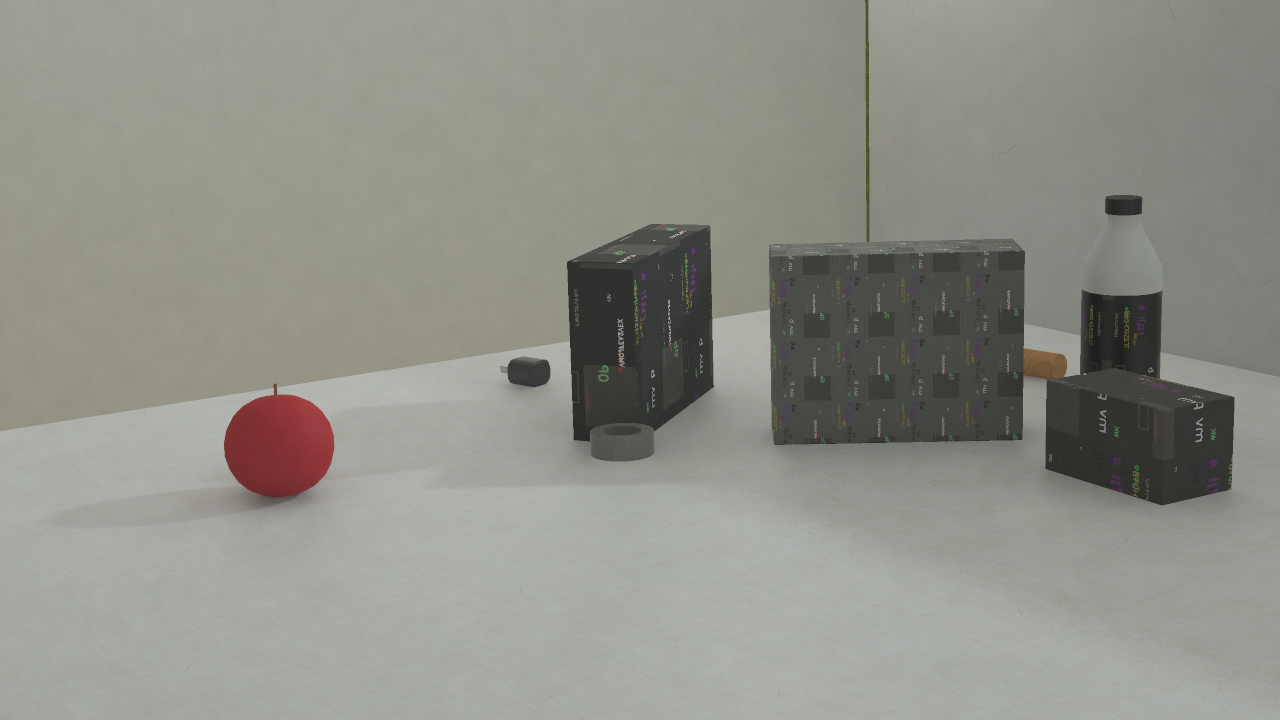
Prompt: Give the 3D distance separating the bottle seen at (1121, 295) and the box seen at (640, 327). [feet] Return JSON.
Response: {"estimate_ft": 1.3}

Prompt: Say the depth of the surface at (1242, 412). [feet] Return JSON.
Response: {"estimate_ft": 5.5}

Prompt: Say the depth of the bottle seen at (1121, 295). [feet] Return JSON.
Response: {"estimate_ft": 5.3}

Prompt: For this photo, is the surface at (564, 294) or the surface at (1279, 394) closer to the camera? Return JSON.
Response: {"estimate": "surface at (1279, 394)"}

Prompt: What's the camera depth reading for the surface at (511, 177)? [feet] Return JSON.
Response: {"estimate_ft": 14.7}

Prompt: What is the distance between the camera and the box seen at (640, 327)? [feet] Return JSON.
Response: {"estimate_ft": 5.4}

